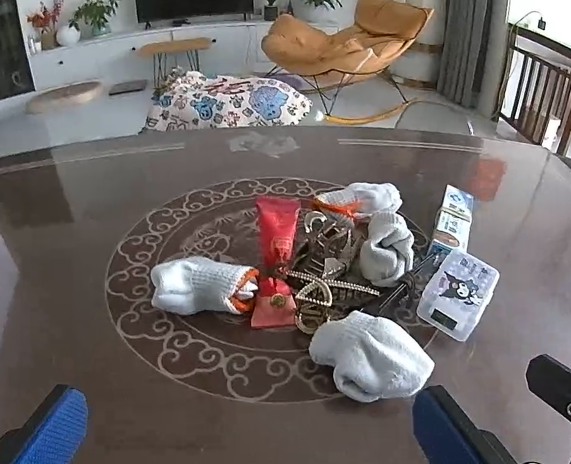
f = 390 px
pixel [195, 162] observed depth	0.57 m
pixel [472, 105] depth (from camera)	2.39 m
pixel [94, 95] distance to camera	2.44 m
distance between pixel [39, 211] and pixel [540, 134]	2.34 m
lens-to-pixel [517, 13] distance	1.83 m
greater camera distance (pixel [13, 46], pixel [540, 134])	pixel [13, 46]
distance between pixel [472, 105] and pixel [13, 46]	3.46 m
